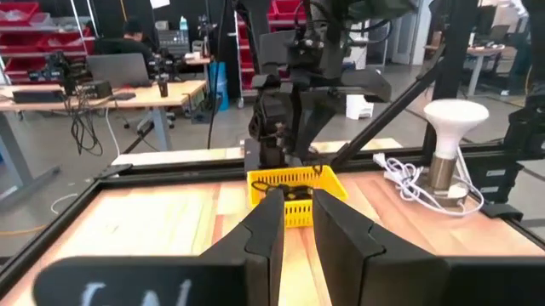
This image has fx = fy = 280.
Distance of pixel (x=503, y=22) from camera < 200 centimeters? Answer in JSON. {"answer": false}
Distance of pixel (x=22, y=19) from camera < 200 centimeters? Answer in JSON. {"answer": false}
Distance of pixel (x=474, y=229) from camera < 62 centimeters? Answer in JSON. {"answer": true}
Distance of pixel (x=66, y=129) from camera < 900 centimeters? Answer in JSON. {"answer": true}
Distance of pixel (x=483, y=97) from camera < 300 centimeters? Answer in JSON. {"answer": false}
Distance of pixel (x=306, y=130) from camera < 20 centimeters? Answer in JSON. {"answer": false}
